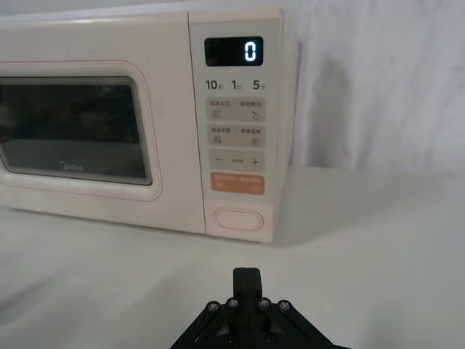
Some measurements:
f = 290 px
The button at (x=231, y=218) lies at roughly 328 millimeters from the camera.
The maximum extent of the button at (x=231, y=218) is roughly 55 millimeters.
